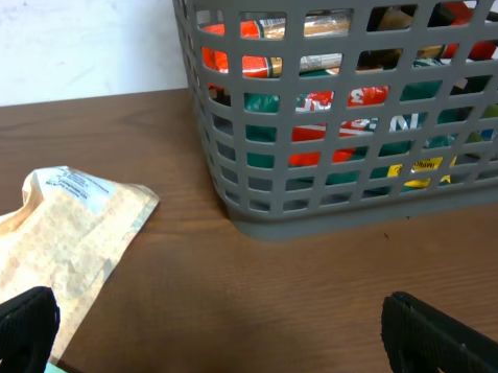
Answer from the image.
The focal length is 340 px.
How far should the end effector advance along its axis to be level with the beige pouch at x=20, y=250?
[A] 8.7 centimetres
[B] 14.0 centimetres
[B] 14.0 centimetres
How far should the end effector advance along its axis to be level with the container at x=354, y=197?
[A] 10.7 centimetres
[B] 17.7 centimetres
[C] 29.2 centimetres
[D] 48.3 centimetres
[B] 17.7 centimetres
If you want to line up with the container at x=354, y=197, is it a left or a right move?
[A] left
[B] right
[B] right
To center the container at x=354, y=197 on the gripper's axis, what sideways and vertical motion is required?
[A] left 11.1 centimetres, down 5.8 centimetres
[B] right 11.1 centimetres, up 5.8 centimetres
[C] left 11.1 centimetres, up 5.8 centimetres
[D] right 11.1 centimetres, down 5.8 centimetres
[D] right 11.1 centimetres, down 5.8 centimetres
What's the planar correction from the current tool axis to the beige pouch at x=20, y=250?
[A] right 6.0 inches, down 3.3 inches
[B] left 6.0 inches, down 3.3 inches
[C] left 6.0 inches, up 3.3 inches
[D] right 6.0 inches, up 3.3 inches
[B] left 6.0 inches, down 3.3 inches
